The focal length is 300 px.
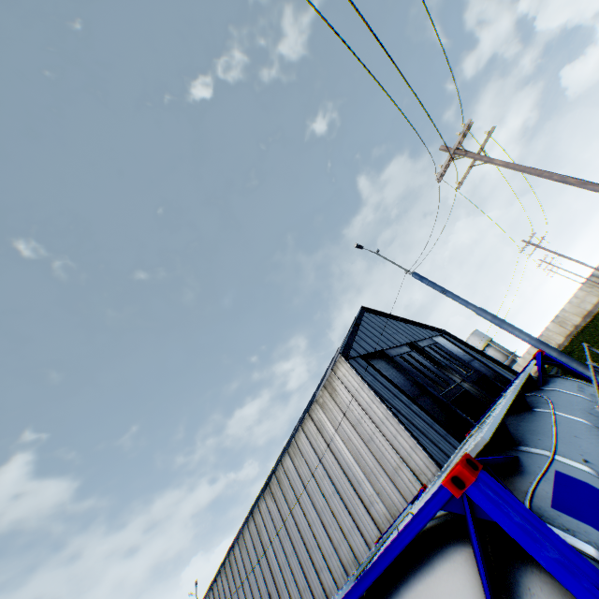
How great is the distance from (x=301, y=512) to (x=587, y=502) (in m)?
24.5

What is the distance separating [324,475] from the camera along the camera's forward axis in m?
21.0

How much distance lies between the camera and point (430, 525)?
2625 millimetres

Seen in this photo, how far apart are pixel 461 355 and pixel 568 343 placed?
78.6 ft

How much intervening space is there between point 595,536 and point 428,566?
124 centimetres

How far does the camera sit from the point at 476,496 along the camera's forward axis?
2.09 meters

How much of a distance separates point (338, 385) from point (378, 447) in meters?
4.71

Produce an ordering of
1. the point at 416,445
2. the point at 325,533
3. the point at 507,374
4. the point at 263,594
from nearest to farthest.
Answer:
the point at 416,445, the point at 325,533, the point at 263,594, the point at 507,374

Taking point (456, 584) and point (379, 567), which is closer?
point (456, 584)

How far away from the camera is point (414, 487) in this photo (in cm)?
1575

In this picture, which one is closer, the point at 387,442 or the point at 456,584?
the point at 456,584

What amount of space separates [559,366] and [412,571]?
21.5 feet

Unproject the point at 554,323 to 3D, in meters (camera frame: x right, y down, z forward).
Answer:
(40.61, 3.80, 47.69)

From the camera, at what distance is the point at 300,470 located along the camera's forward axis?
23094 mm

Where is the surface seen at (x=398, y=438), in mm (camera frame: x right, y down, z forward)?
(5548, 7809, 16828)

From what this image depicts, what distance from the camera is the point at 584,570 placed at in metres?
1.77

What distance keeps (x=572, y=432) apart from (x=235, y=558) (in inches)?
1412

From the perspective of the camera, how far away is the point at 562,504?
8.20 ft

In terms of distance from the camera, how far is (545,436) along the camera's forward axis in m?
3.70

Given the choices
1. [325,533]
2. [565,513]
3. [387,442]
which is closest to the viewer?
[565,513]

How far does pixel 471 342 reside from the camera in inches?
2389

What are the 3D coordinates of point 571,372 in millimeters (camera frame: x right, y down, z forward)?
(6092, 1646, 6711)

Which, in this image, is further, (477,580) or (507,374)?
(507,374)
